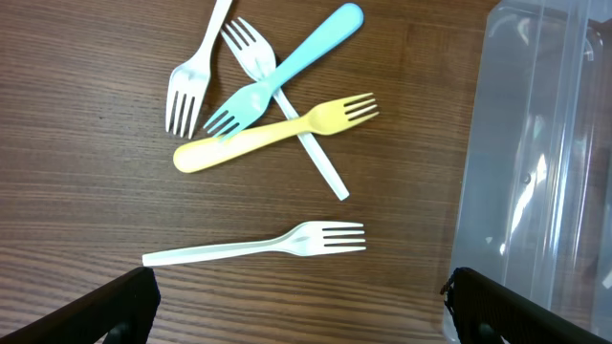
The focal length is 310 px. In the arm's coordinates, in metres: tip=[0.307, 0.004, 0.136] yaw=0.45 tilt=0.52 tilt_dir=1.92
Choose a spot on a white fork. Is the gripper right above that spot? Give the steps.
White fork: at (304, 243)
Going straight down, the gripper lands at: (293, 227)
Error right in the picture ≈ 0.009 m
Error up in the picture ≈ -0.011 m
Picture right, in the arm's axes = (cos(yaw), sin(yaw)) = (cos(0.45), sin(0.45)) = (0.900, 0.435)
Picture up, in the arm's axes = (-sin(yaw), cos(yaw)) = (-0.435, 0.900)
Move = error right × picture right + error up × picture up = 0.009 × (0.900, 0.435) + (-0.011) × (-0.435, 0.900) = (0.013, -0.006) m
Goal = tip + move = (0.307, 0.004) + (0.013, -0.006) = (0.320, -0.002) m
Length of the move = √(0.013² + (-0.006)²) = 0.014 m
Lined up (within 0.02 m)? 0.014 < 0.02, so yes
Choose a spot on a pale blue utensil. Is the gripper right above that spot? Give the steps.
Pale blue utensil: at (243, 109)
Going straight down, the gripper lands at: (293, 227)
Error right in the picture ≈ -0.039 m
Error up in the picture ≈ 0.089 m
Picture right, in the arm's axes = (cos(yaw), sin(yaw)) = (cos(0.45), sin(0.45)) = (0.900, 0.435)
Picture up, in the arm's axes = (-sin(yaw), cos(yaw)) = (-0.435, 0.900)
Move = error right × picture right + error up × picture up = -0.039 × (0.900, 0.435) + 0.089 × (-0.435, 0.900) = (-0.074, 0.063) m
Goal = tip + move = (0.307, 0.004) + (-0.074, 0.063) = (0.233, 0.067) m
Length of the move = √((-0.074)² + 0.063²) = 0.097 m
Lined up (within 0.02 m)? 0.097 ≥ 0.02, so no
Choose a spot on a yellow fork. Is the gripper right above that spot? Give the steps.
Yellow fork: at (326, 120)
Going straight down, the gripper lands at: (293, 227)
Error right in the picture ≈ 0.024 m
Error up in the picture ≈ 0.084 m
Picture right, in the arm's axes = (cos(yaw), sin(yaw)) = (cos(0.45), sin(0.45)) = (0.900, 0.435)
Picture up, in the arm's axes = (-sin(yaw), cos(yaw)) = (-0.435, 0.900)
Move = error right × picture right + error up × picture up = 0.024 × (0.900, 0.435) + 0.084 × (-0.435, 0.900) = (-0.015, 0.086) m
Goal = tip + move = (0.307, 0.004) + (-0.015, 0.086) = (0.292, 0.090) m
Length of the move = √((-0.015)² + 0.086²) = 0.087 m
Lined up (within 0.02 m)? 0.087 ≥ 0.02, so no
